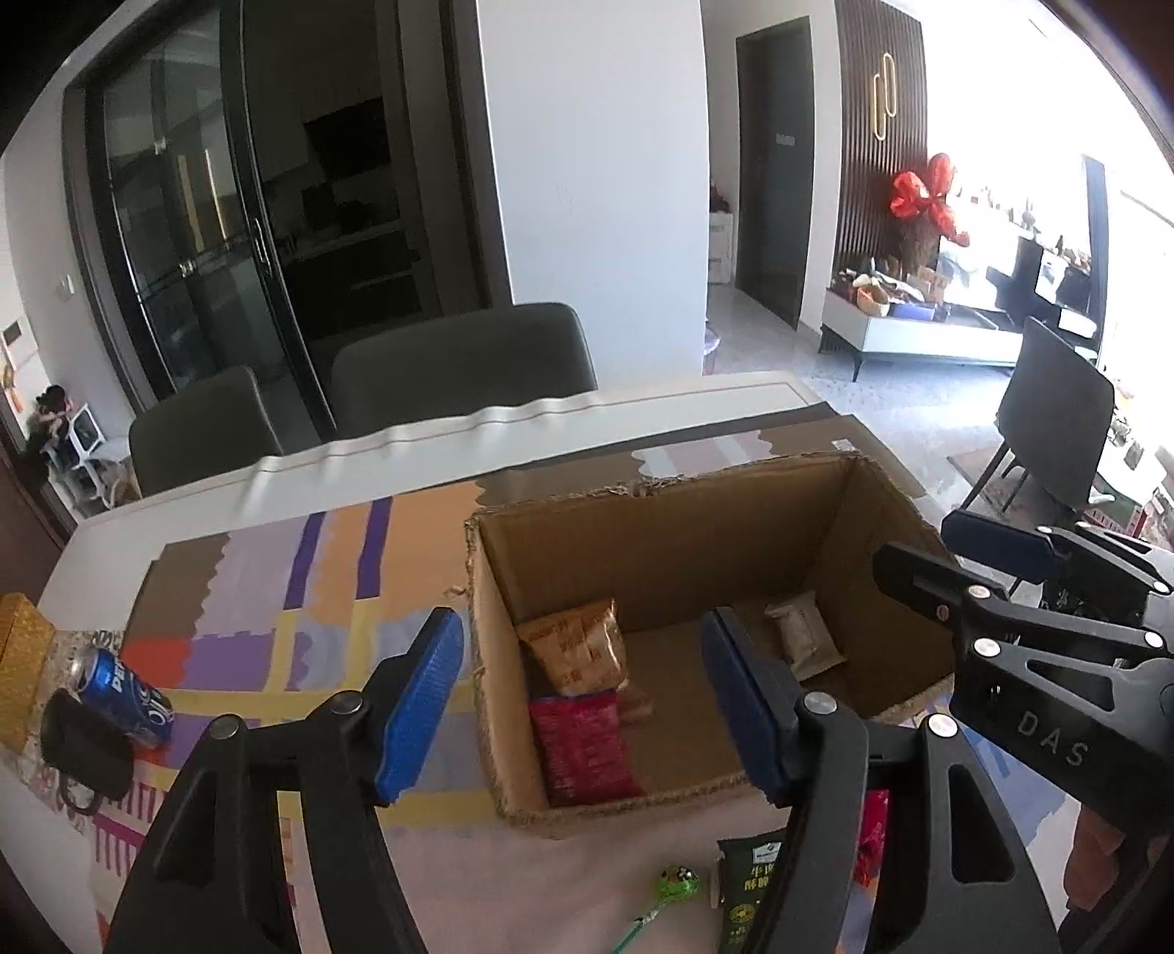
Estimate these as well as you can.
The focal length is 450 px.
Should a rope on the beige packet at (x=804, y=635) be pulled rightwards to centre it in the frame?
no
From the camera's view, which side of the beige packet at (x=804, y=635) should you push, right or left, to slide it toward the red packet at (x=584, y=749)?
right
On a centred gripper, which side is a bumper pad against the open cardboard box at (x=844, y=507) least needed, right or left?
left
